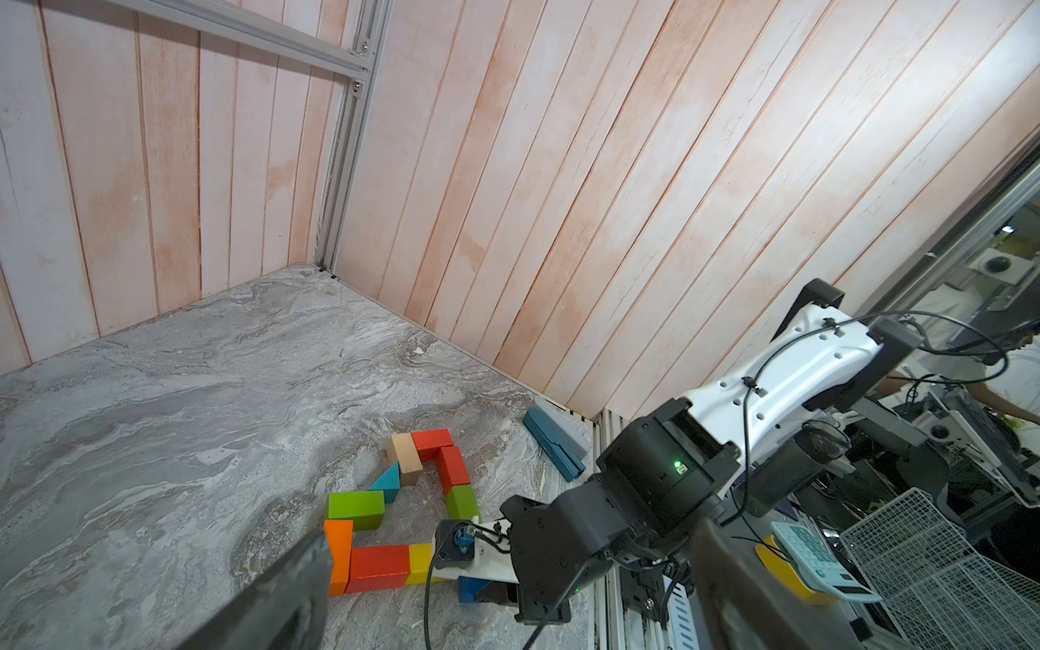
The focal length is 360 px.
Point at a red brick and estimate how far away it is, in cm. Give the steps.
Pixel: (453, 472)
Edge pixels: (443, 447), (456, 484)
Size in the image = √((456 - 443)² + (484 - 447)²) = 39 px
Actual size ≈ 5.3 cm
Depth = focal length · actual size / size in the image = 360 · 5.3 / 39 = 48.9 cm
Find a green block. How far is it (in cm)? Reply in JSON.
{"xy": [359, 506], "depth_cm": 40.9}
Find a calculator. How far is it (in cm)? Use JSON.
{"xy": [821, 572], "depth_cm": 63.5}
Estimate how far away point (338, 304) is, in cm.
71.3
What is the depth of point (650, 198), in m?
0.677
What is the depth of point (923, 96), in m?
0.554
